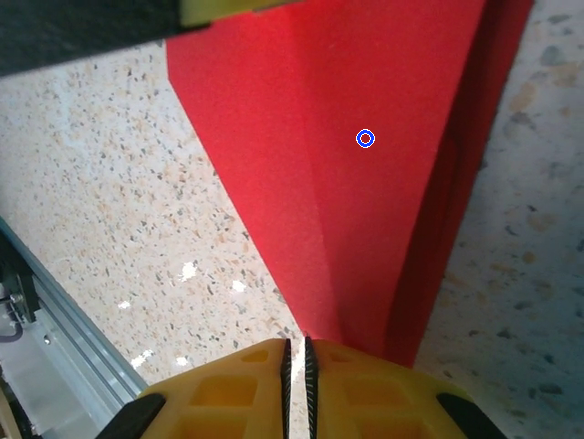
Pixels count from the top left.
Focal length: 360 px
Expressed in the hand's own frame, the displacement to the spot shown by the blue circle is 1in to the right, 2in up and 0in forward.
